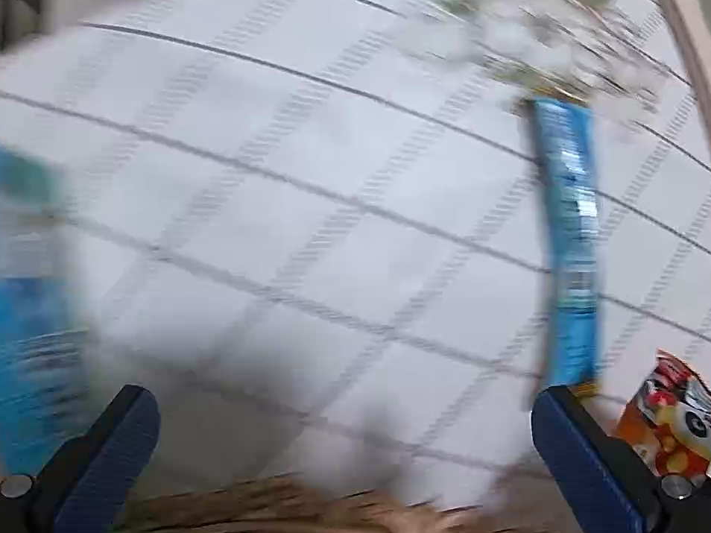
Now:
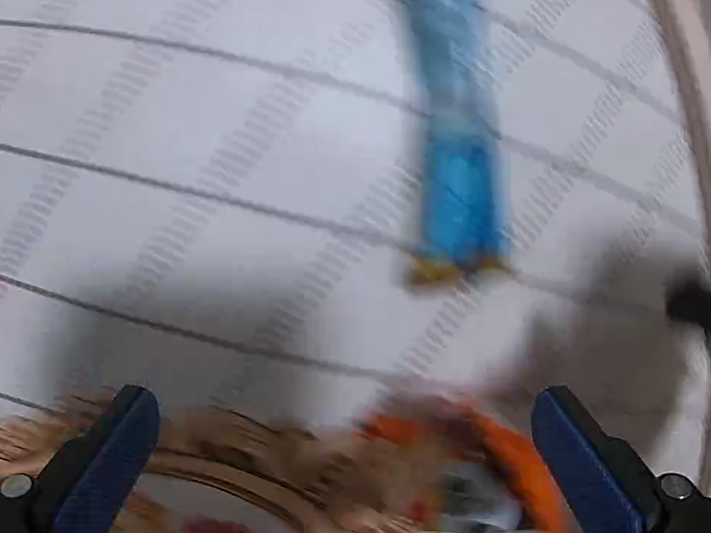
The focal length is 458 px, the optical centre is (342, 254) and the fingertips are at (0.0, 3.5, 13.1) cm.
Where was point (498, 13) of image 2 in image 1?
[608, 192]
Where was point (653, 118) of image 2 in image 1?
[709, 264]
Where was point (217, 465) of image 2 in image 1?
out of view
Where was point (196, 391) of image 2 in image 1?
[354, 479]
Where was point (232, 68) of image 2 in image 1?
[403, 230]
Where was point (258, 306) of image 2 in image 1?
[409, 416]
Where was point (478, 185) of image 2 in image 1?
[588, 335]
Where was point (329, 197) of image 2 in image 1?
[478, 338]
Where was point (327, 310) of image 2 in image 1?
[466, 421]
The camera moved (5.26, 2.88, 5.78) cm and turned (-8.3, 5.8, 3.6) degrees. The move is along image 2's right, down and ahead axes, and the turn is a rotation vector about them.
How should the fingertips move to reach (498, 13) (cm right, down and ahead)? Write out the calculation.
Same point in image 1: (608, 192)
Lens distortion: too large to triangulate
Depth ≈ 17.9 cm
Right of the camera ≈ 7.1 cm
Down from the camera ≈ -11.0 cm
From the fingertips = (right, down, depth) - fingertips = (7.1, -11.0, 17.9) - (0.0, 3.5, 13.1) = (7.1, -14.5, 4.8) cm
Is that point where the fingertips would close? no
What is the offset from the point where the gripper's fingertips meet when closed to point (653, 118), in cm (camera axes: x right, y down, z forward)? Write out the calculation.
Same point in image 1: (709, 264)
Lens distortion: too large to triangulate
Depth ≈ 19.8 cm
Right of the camera ≈ 16.8 cm
Down from the camera ≈ -7.4 cm
From the fingertips = (right, down, depth) - fingertips = (16.8, -7.4, 19.8) - (0.0, 3.5, 13.1) = (16.8, -10.9, 6.7) cm
Is that point where the fingertips would close? no
